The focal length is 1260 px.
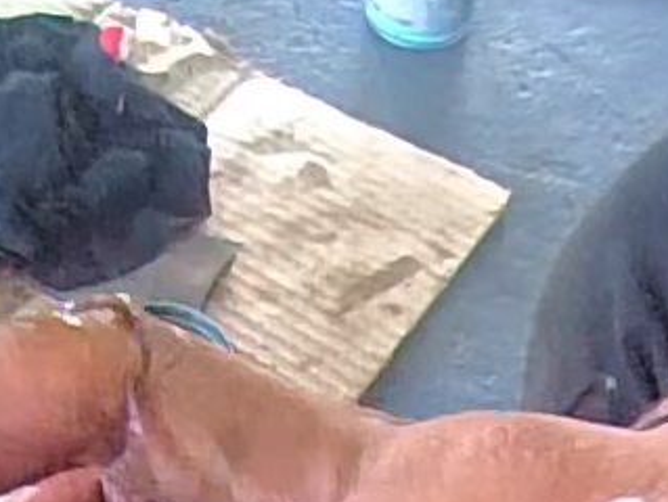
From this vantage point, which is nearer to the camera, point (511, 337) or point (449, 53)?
point (511, 337)

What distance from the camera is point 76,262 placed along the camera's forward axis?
2.033 feet

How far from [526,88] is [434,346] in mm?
203

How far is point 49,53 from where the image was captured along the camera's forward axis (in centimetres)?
69.2

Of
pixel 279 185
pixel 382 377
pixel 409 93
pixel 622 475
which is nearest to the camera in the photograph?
pixel 622 475

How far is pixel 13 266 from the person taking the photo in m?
0.610

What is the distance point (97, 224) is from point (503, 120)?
24.6 centimetres

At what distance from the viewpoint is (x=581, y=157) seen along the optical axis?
0.720 m

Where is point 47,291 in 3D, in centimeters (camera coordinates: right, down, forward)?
(-14.1, 2.0, 61.6)

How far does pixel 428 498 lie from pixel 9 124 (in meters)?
0.548

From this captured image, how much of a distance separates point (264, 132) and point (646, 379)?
0.368 metres

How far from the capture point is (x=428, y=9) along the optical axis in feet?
2.451

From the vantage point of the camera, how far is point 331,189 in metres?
0.678

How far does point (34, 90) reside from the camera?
2.209 ft

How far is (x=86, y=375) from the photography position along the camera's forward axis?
0.505 feet

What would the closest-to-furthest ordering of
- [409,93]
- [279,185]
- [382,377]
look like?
[382,377] → [279,185] → [409,93]

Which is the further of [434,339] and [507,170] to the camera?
[507,170]

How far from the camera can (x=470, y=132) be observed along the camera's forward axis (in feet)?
2.377

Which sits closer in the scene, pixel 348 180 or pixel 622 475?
pixel 622 475

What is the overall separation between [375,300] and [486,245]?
7.5 cm

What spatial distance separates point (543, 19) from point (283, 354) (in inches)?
12.14

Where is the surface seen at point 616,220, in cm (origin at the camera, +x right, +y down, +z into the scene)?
(9.3, -1.0, 42.4)

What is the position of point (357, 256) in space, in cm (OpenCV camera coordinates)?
(1.2, 0.3, 65.0)
